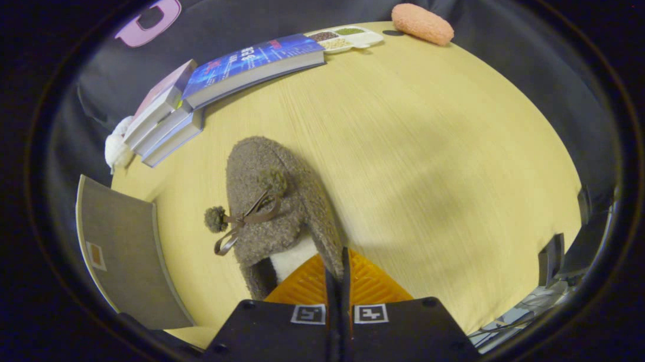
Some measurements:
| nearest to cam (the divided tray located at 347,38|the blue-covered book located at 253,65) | blue-covered book |
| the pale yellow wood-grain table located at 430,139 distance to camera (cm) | 19 |
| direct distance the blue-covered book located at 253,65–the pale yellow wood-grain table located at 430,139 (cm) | 31 |
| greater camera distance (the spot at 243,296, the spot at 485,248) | spot at 243,296 |
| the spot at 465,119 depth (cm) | 20 |
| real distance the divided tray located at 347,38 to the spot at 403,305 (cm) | 52 |
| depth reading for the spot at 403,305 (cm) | 6 |
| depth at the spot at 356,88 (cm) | 25 |
